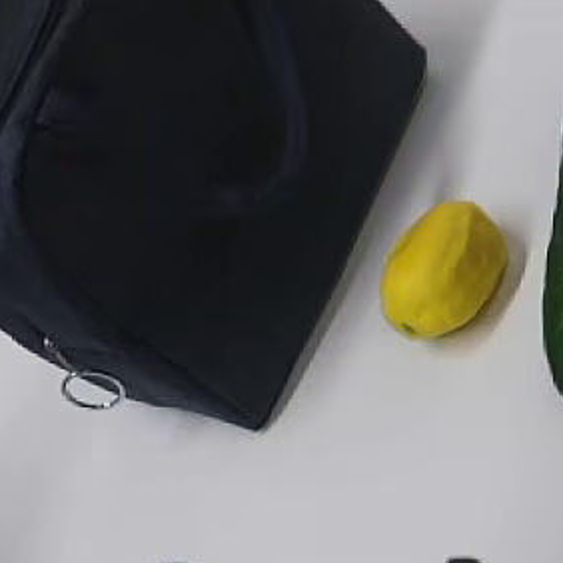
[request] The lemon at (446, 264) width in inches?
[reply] 2.5 in
